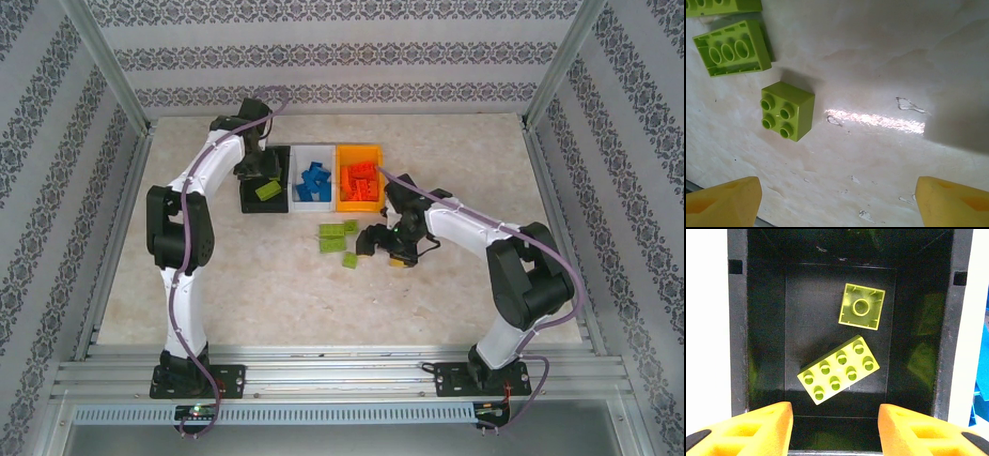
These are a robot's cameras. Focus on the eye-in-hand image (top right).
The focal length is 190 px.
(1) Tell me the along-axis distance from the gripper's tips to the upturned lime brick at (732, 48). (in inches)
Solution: 2.8 inches
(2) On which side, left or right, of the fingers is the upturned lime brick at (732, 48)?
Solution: Left
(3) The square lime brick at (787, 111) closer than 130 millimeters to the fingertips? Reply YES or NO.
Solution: YES
